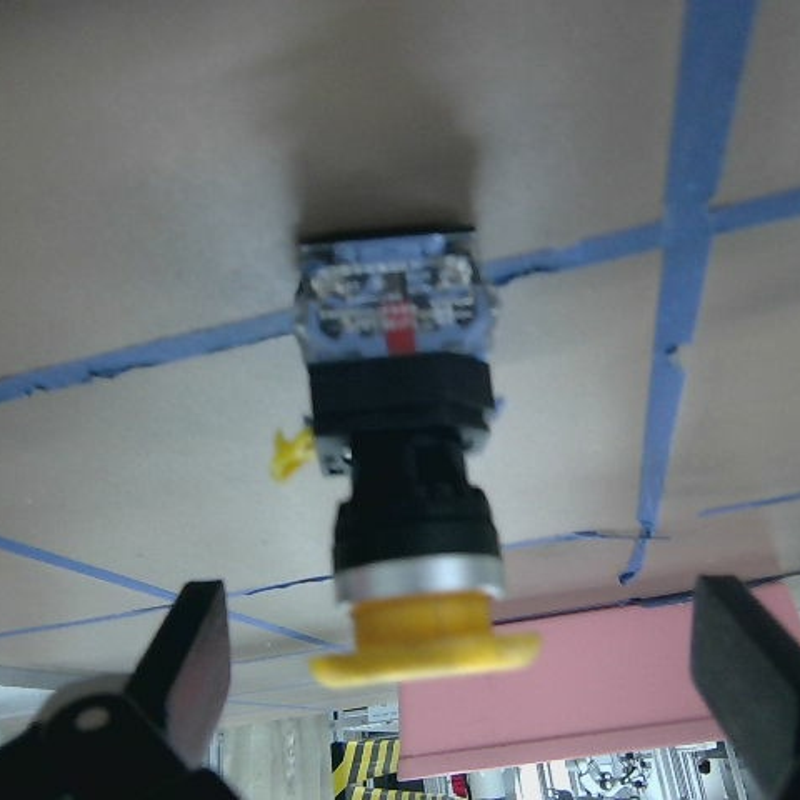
How far does the camera sit from the yellow cap near x=415, y=637? about 127 millimeters
How far do I need to slide sideways to line up with the yellow cap near x=415, y=637? left by 8 millimeters
